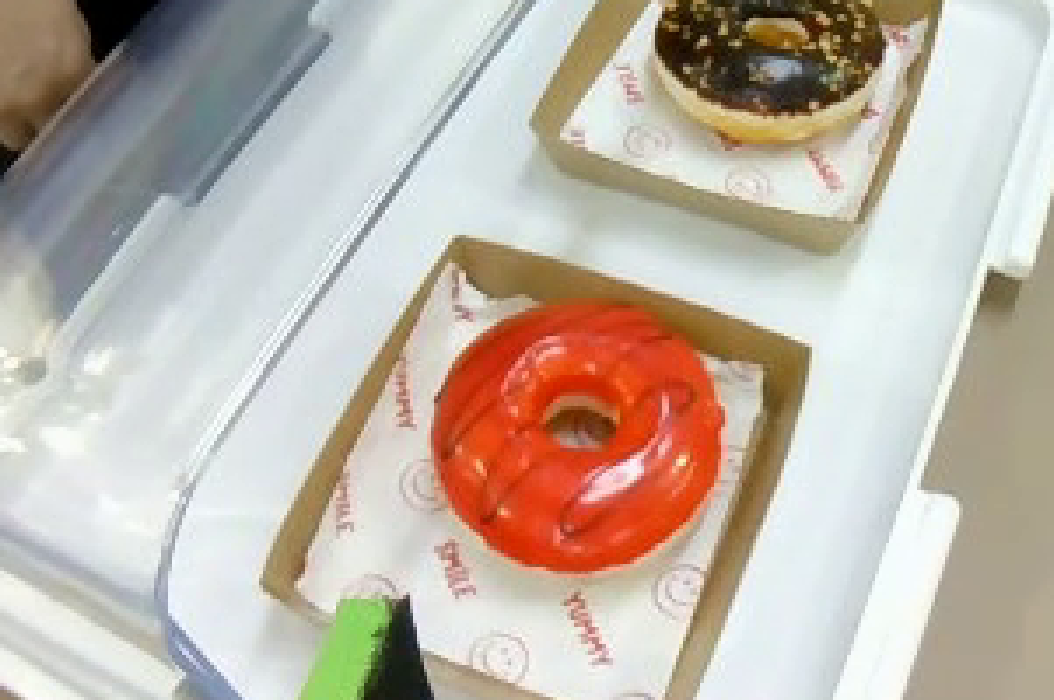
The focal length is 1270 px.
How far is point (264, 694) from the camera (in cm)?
35.7
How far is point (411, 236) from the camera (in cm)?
47.2
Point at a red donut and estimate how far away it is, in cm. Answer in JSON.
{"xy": [569, 505], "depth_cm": 36.7}
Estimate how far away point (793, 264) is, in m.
0.468
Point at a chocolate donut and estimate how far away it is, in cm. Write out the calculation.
Position in the image: (768, 47)
Endpoints: (656, 50), (884, 50)
Apparent span = 884 - 656 = 228 px
Actual span ~ 9.2 cm
Depth = focal length * actual span / apparent span = 1270 * 9.2 / 228 = 51.2 cm
